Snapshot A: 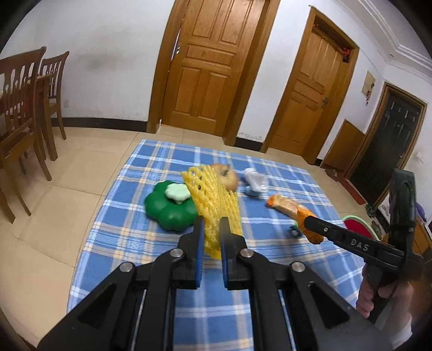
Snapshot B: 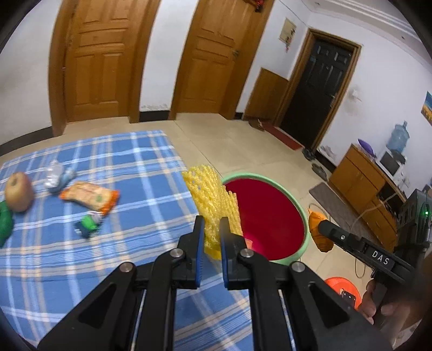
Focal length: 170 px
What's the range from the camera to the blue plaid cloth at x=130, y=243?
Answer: 19 centimetres.
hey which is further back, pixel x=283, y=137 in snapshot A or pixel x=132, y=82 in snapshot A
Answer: Pixel x=283, y=137 in snapshot A.
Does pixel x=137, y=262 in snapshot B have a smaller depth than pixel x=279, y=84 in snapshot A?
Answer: Yes.
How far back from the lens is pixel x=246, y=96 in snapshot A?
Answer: 154 centimetres.
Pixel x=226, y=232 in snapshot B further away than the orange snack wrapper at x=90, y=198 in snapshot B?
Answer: No.
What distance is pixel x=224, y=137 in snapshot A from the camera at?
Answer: 192 centimetres.
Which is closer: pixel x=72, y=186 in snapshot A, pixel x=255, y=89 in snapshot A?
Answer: Pixel x=72, y=186 in snapshot A.
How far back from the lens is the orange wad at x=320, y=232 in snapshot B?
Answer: 16 centimetres.
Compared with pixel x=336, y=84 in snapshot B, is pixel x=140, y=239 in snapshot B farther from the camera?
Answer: No.
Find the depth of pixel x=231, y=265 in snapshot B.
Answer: 7 centimetres.
